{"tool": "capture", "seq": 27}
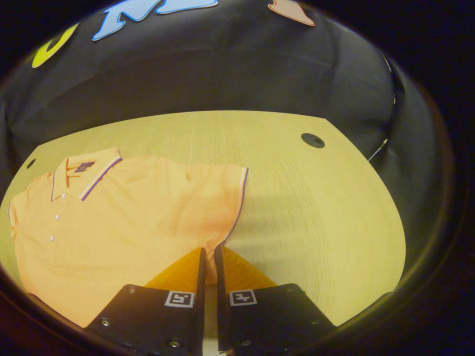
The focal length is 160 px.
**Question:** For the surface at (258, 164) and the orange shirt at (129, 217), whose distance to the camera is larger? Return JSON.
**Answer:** {"answer": "surface at (258, 164)"}

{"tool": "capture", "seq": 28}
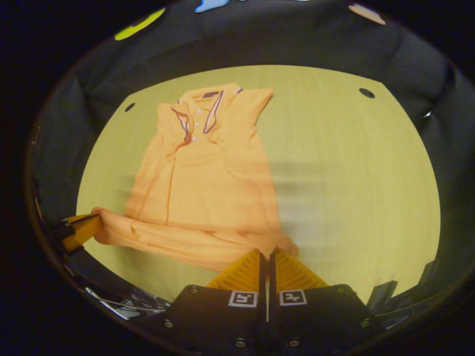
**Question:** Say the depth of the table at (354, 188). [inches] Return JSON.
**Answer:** {"answer_in": 8.2}

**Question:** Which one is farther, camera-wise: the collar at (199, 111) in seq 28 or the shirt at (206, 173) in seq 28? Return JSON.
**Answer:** {"answer": "collar"}

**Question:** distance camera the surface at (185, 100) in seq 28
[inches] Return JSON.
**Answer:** {"answer_in": 15.1}

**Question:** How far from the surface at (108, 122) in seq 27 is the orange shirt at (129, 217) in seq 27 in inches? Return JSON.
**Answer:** {"answer_in": 15.8}

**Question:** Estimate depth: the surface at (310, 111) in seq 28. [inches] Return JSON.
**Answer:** {"answer_in": 11.6}

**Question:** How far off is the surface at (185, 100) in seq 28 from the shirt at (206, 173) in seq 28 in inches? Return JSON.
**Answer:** {"answer_in": 11.1}

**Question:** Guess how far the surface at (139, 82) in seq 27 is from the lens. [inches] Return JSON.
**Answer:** {"answer_in": 10.7}

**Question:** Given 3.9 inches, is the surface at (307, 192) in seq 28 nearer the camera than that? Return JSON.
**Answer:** {"answer": false}

